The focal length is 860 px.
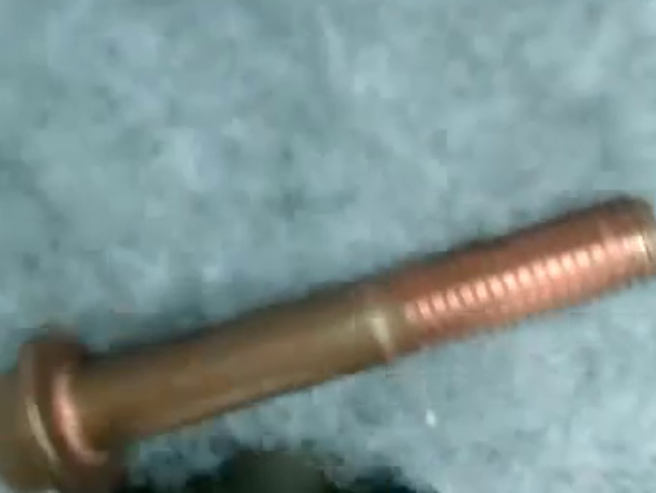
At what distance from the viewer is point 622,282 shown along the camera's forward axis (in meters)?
0.09

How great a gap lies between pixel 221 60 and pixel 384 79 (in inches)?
0.61

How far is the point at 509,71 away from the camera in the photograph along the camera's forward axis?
82 millimetres

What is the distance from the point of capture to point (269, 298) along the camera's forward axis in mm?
98

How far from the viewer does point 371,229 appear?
9.3 centimetres

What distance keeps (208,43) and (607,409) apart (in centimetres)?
6.5

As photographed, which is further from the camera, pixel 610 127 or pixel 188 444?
pixel 188 444

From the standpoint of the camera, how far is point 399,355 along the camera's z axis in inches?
3.99

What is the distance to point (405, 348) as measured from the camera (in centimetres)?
10.0

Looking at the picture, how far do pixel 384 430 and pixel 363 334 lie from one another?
0.057 feet

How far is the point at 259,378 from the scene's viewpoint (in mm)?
101

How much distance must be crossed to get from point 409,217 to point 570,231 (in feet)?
0.06

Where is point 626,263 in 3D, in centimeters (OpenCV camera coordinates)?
(3.1, 0.2, 9.2)

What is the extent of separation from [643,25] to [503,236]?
0.03 meters

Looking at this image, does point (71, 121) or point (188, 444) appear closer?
point (71, 121)

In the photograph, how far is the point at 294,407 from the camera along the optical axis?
10.7cm

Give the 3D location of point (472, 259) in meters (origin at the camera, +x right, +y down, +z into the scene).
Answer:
(0.016, 0.001, 0.094)

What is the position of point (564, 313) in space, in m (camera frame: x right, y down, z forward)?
(0.027, 0.008, 0.098)

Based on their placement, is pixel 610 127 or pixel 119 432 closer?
pixel 610 127

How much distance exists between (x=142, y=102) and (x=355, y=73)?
0.02 m

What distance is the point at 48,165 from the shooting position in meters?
0.09
